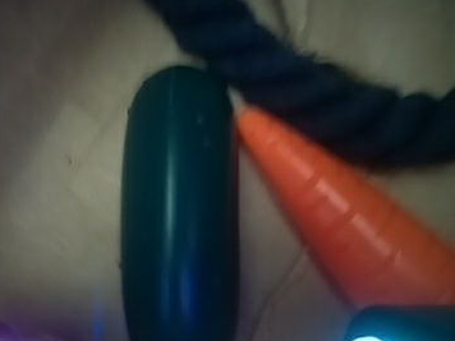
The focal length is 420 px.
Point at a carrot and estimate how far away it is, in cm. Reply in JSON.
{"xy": [385, 258], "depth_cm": 8.7}
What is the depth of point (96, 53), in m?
0.105
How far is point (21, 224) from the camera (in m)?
0.105
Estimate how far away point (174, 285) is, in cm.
8.6
